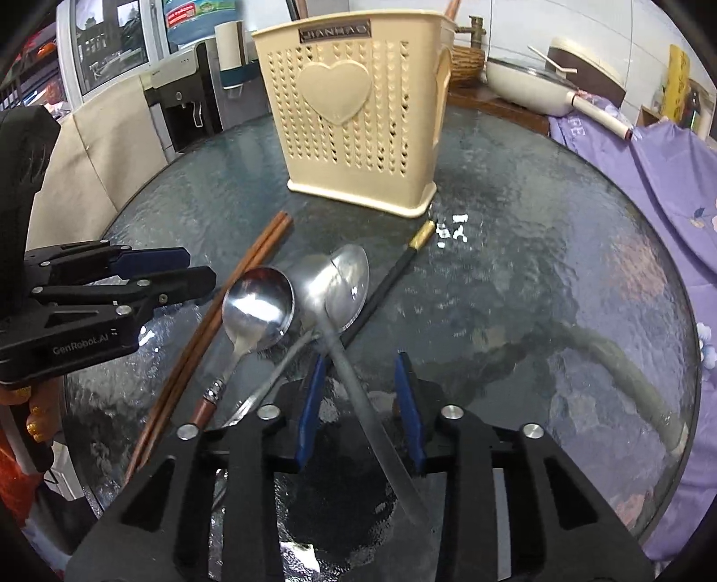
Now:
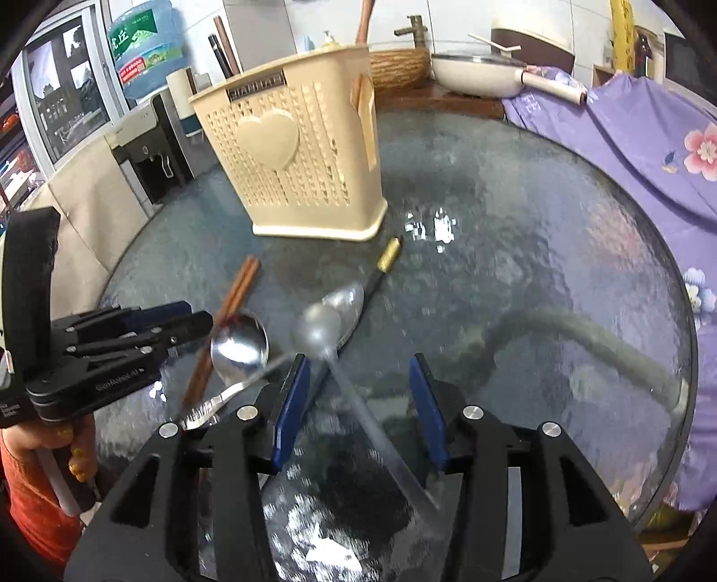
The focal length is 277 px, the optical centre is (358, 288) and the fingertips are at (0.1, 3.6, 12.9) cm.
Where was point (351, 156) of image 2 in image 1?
[419, 126]
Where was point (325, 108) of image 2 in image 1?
[407, 69]
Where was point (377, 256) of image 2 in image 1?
[412, 235]
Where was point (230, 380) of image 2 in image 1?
[241, 341]
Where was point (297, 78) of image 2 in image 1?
[383, 32]
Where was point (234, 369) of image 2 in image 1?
[248, 328]
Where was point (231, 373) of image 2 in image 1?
[244, 332]
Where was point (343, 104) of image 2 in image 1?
[426, 70]
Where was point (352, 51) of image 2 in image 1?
[444, 22]
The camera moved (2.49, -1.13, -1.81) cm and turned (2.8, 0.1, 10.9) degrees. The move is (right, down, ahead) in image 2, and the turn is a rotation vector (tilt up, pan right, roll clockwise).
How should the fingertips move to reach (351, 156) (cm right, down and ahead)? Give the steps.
Same point in image 1: (419, 126)
Lens distortion: too large to triangulate
Depth by eye ≈ 17.8 cm
Right of the camera ≈ -0.5 cm
Down from the camera ≈ -9.2 cm
From the fingertips = (right, down, depth) − fingertips = (-0.5, -9.2, 17.8) − (0.1, 3.6, 12.9) = (-0.6, -12.8, 4.9) cm
Between the fingers? no
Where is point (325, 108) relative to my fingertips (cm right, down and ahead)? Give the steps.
Same point in image 1: (407, 69)
Lens distortion: too large to triangulate
Depth by eye ≈ 14.8 cm
Right of the camera ≈ -2.1 cm
Down from the camera ≈ -11.5 cm
From the fingertips = (right, down, depth) − fingertips = (-2.1, -11.5, 14.8) − (0.1, 3.6, 12.9) = (-2.2, -15.1, 1.9) cm
Between the fingers? no
